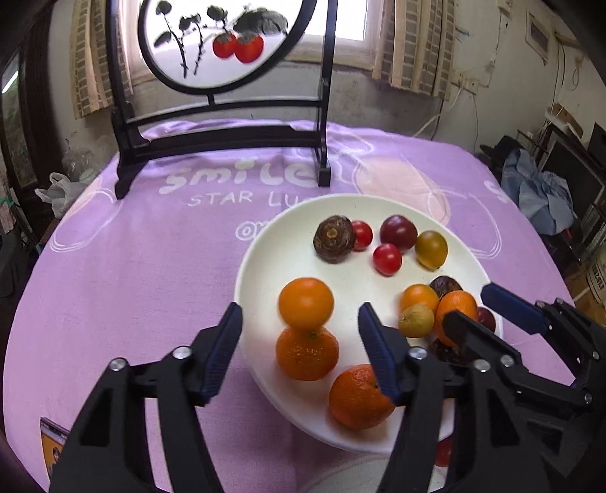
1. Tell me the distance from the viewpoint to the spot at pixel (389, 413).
11.3 cm
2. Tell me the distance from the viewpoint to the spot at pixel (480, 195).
32.8 cm
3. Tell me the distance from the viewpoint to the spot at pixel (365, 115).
86.6 cm
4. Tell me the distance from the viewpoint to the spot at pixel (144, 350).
15.7 cm
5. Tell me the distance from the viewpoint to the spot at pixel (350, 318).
19.0 cm
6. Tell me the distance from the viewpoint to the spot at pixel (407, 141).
42.8 cm
